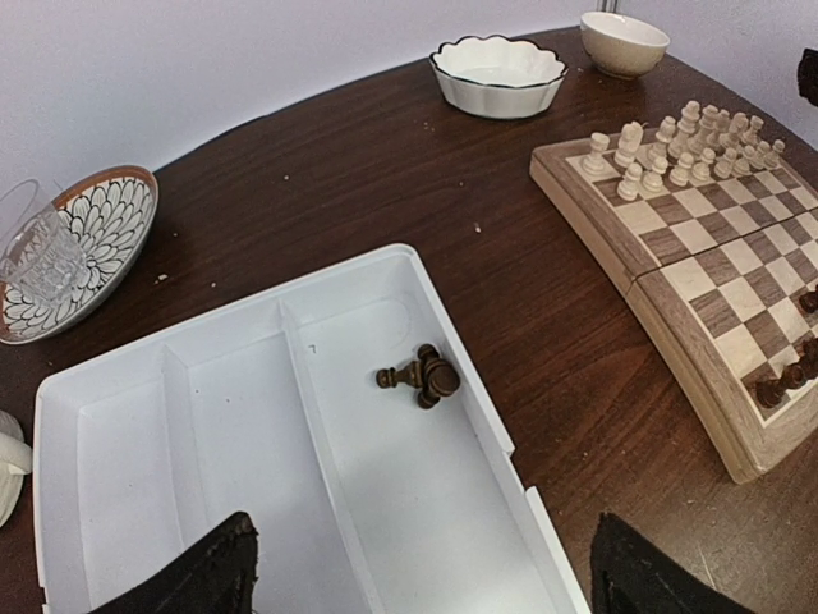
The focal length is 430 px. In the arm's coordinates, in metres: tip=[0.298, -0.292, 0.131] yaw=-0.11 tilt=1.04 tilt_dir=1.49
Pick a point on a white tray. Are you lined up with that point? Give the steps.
White tray: at (390, 505)
Going straight down, the gripper lands at: (435, 564)
Error right in the picture ≈ -0.022 m
Error up in the picture ≈ 0.030 m
Picture right, in the arm's axes = (cos(yaw), sin(yaw)) = (cos(-0.11), sin(-0.11)) = (0.994, -0.110)
Picture up, in the arm's axes = (-sin(yaw), cos(yaw)) = (0.110, 0.994)
Move = error right · picture right + error up · picture up = -0.022 · (0.994, -0.110) + 0.030 · (0.110, 0.994) = (-0.019, 0.032) m
Goal = tip + move = (0.298, -0.292) + (-0.019, 0.032) = (0.279, -0.260) m
Distance to move = √((-0.019)² + 0.032²) = 0.037 m
Lined up (within 0.02 m)? 0.037 ≥ 0.02, so no
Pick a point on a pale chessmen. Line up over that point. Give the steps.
Pale chessmen: at (629, 186)
Going straight down, the gripper lands at: (435, 564)
Error right in the picture ≈ 0.145 m
Error up in the picture ≈ 0.232 m
Picture right, in the arm's axes = (cos(yaw), sin(yaw)) = (cos(-0.11), sin(-0.11)) = (0.994, -0.110)
Picture up, in the arm's axes = (-sin(yaw), cos(yaw)) = (0.110, 0.994)
Move = error right · picture right + error up · picture up = 0.145 · (0.994, -0.110) + 0.232 · (0.110, 0.994) = (0.170, 0.215) m
Goal = tip + move = (0.298, -0.292) + (0.170, 0.215) = (0.468, -0.077) m
Distance to move = √(0.170² + 0.215²) = 0.274 m
Lined up to begin with (within 0.02 m)? 0.274 ≥ 0.02, so no
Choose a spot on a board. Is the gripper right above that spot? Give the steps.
Board: at (711, 259)
Going straight down, the gripper lands at: (435, 564)
Error right in the picture ≈ 0.195 m
Error up in the picture ≈ 0.171 m
Picture right, in the arm's axes = (cos(yaw), sin(yaw)) = (cos(-0.11), sin(-0.11)) = (0.994, -0.110)
Picture up, in the arm's axes = (-sin(yaw), cos(yaw)) = (0.110, 0.994)
Move = error right · picture right + error up · picture up = 0.195 · (0.994, -0.110) + 0.171 · (0.110, 0.994) = (0.213, 0.149) m
Goal = tip + move = (0.298, -0.292) + (0.213, 0.149) = (0.511, -0.143) m
Distance to move = √(0.213² + 0.149²) = 0.260 m
Lined up (within 0.02 m)? 0.260 ≥ 0.02, so no
